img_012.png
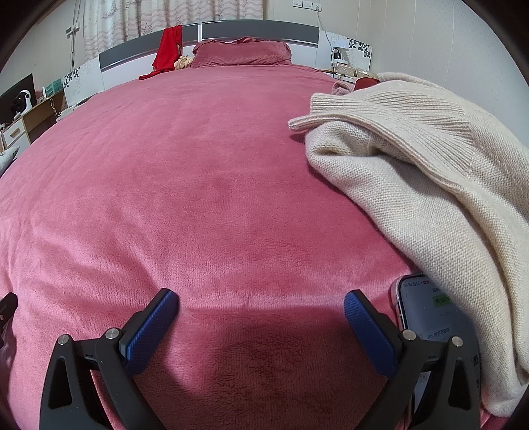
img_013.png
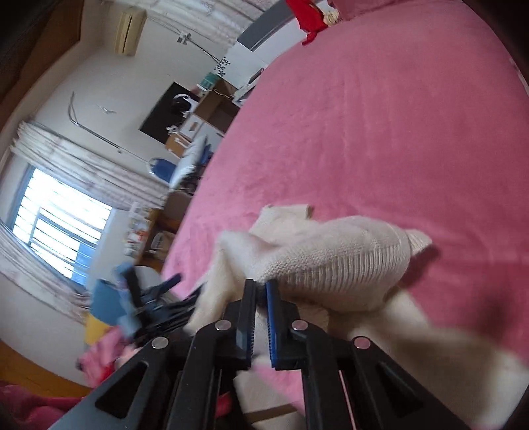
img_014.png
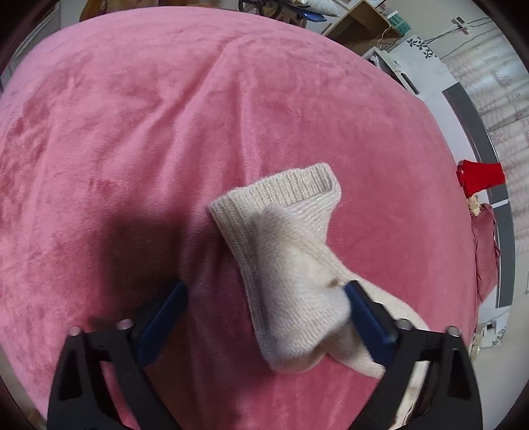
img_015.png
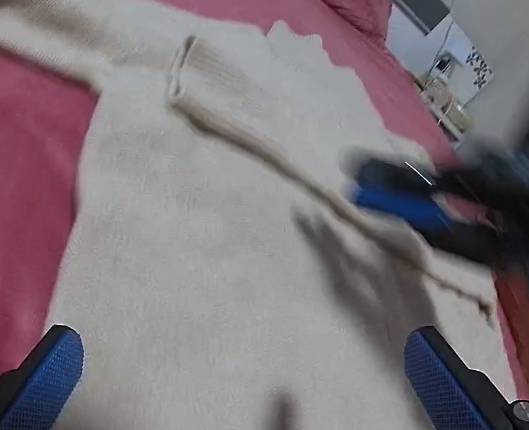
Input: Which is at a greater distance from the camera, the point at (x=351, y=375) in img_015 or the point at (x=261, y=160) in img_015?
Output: the point at (x=261, y=160) in img_015
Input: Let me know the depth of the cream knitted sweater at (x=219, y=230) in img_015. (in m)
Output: 0.22 meters
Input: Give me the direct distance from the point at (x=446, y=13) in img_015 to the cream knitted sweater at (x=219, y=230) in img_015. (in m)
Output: 1.98 meters
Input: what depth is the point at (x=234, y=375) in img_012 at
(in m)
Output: 0.08 meters
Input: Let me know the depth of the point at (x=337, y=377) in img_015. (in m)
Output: 0.22 meters
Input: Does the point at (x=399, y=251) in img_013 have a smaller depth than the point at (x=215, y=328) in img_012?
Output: no
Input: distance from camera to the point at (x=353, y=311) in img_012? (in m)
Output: 0.09 meters
